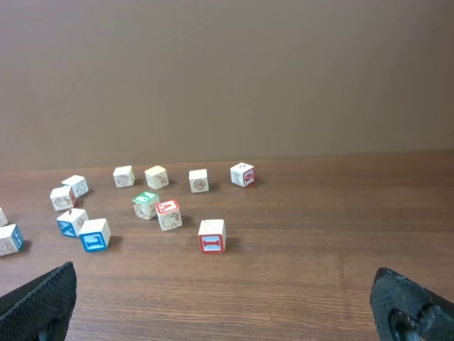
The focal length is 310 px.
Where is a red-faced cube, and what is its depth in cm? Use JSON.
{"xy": [166, 208], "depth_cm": 43.5}
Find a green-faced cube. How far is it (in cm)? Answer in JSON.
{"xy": [146, 200], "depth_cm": 46.2}
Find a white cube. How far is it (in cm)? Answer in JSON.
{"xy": [5, 240], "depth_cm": 41.5}
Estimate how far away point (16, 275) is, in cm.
38.4
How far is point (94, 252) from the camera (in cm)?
41.0
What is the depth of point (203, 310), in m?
0.308
